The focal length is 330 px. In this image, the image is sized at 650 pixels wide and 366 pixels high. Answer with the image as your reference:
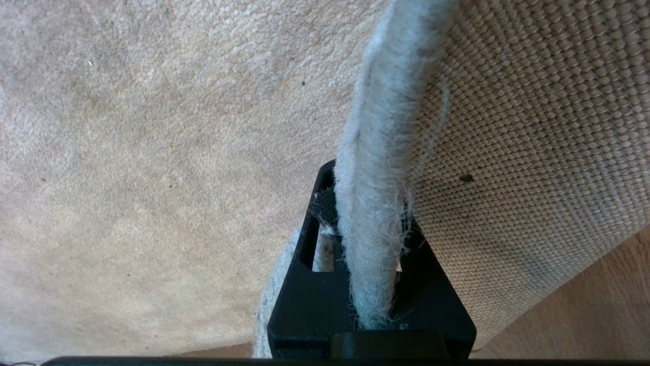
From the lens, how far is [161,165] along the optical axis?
0.980 feet

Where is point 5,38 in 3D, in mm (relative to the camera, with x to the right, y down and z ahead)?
(-235, -107, 239)

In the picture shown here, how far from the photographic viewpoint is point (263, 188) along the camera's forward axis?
30.0 cm

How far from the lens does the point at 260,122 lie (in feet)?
0.835

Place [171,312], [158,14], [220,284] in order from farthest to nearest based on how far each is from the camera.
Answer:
[171,312], [220,284], [158,14]

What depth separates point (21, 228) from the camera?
402 millimetres

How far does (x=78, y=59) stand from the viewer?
0.241 meters

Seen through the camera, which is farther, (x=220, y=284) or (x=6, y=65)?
(x=220, y=284)

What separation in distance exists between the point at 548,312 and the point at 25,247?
68.1 cm

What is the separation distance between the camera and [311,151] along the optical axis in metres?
0.266

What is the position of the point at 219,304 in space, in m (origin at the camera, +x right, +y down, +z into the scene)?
(-0.153, 0.165, 0.461)

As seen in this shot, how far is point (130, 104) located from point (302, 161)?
5.63 inches

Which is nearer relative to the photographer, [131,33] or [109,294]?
[131,33]

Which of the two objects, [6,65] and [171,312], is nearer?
[6,65]

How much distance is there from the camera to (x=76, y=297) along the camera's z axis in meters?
0.516

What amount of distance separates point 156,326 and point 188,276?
20.2cm

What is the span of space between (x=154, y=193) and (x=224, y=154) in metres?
0.102

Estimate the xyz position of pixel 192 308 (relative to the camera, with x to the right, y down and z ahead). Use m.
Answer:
(-0.199, 0.179, 0.482)

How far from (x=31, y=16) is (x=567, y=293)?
558 mm

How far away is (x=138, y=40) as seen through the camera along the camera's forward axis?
8.89 inches

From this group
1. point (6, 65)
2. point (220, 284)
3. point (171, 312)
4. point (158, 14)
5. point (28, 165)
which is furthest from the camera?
point (171, 312)

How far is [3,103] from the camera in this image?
27.7 centimetres

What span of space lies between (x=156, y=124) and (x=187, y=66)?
65 millimetres
